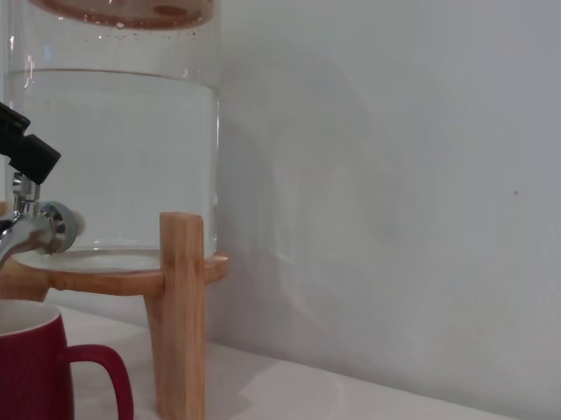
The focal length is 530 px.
Give me the depth of the jug located at (113,157).
=> 348 millimeters
Between the cup located at (36,367) and the wooden stand leg located at (180,305), what's the distance?
=> 90 millimeters
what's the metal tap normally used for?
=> pouring out liquid
I need the actual distance from the chrome faucet located at (39,227) to the jug located at (113,157), not the on-screen one.
=> 62 millimeters
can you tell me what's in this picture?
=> a clear drink dispenser with a metal tap sits on a wooden stand against a pale wall, with a dark red mug in front of it.
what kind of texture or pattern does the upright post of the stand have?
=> wood grain
please estimate depth for the wooden stand leg located at (180,305)
=> 341 millimeters
